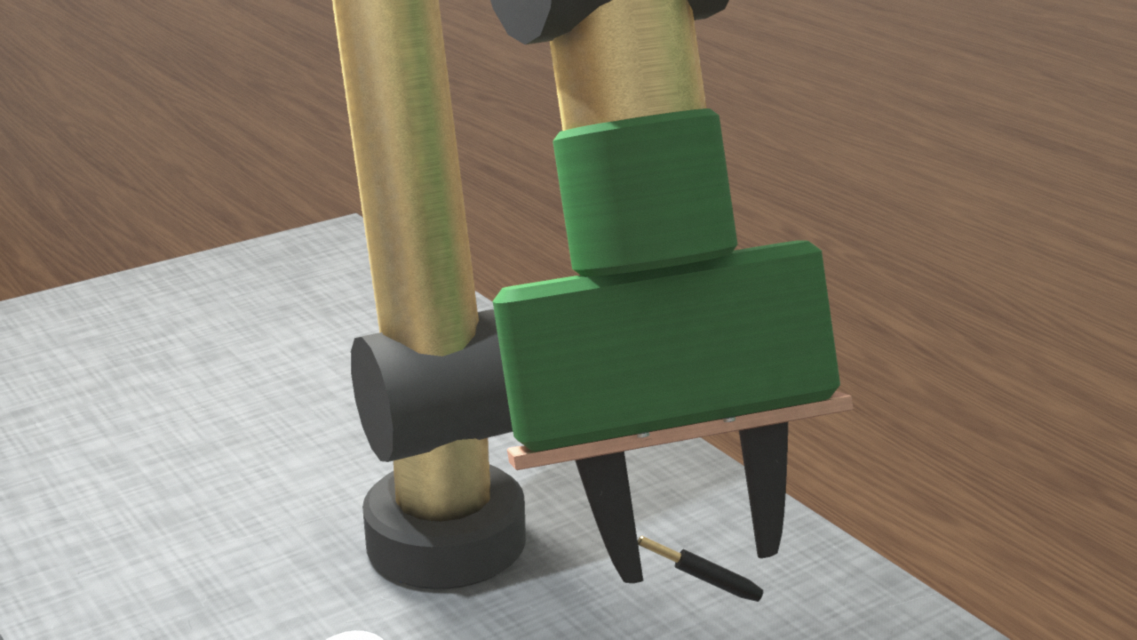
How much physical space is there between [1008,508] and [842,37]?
240.4cm

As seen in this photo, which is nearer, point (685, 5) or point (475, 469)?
point (685, 5)

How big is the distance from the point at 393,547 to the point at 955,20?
395.2cm

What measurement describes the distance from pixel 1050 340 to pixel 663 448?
5.996 feet

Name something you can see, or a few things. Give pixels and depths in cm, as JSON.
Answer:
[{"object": "plug", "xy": [706, 571], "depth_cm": 61.4}]

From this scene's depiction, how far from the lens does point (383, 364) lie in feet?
2.77

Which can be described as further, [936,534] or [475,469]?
[936,534]

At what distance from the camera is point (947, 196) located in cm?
329.7

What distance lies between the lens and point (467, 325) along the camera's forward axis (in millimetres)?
863

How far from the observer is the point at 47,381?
112.9cm

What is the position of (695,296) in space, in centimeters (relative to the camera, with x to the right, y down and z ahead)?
(4.8, -0.9, 59.6)

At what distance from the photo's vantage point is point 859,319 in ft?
9.11

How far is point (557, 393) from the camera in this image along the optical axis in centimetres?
58.9

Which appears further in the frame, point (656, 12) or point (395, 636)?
point (395, 636)

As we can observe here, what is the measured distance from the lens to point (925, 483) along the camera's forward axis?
228.8 cm

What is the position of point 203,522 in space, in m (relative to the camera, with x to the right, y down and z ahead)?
(-0.221, 0.122, 0.961)

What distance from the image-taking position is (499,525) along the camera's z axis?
89.2 cm

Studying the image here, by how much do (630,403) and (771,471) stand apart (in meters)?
0.07
